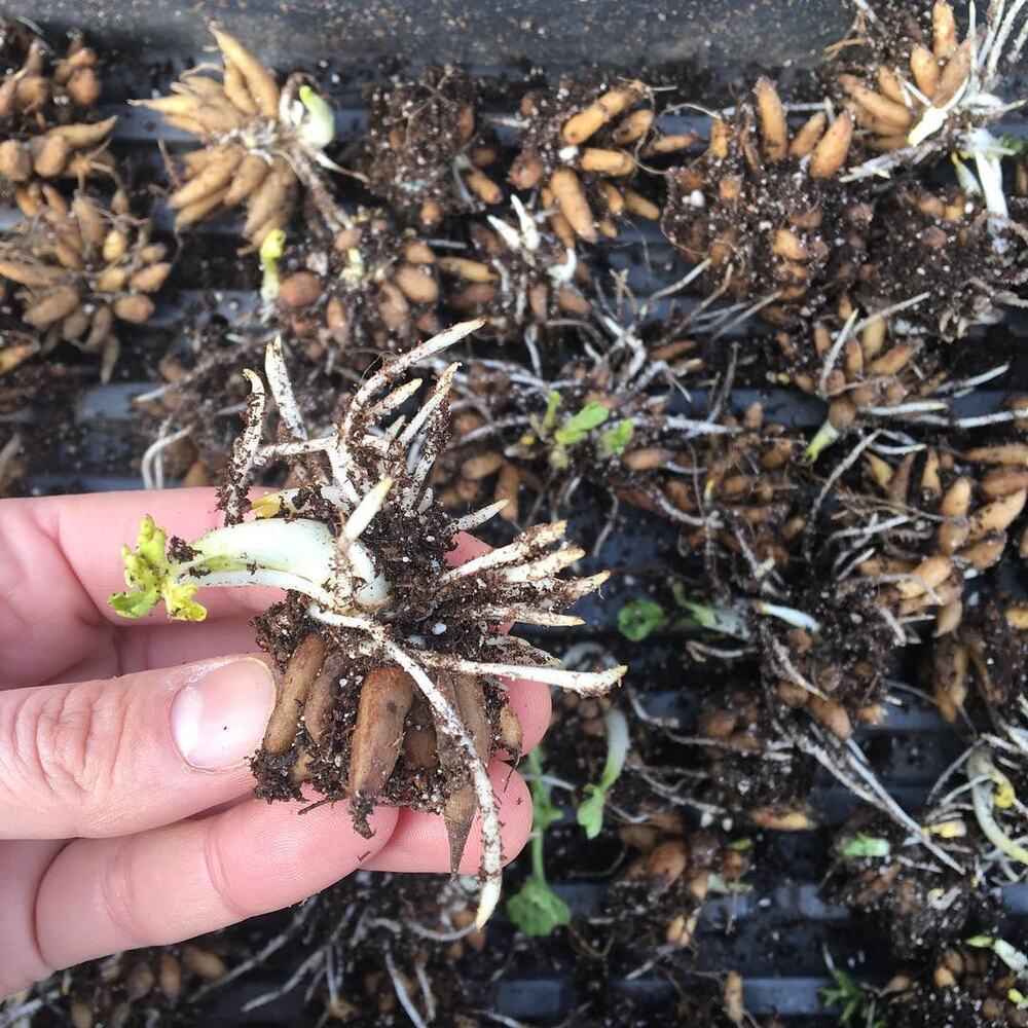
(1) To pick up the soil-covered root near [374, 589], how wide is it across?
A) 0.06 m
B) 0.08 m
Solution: A
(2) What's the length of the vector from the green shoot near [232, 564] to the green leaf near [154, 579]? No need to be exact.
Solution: 0.01 m.
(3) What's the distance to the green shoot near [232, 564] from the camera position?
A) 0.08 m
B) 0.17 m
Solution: B
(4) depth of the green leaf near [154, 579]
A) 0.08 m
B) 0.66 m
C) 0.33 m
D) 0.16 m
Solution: D
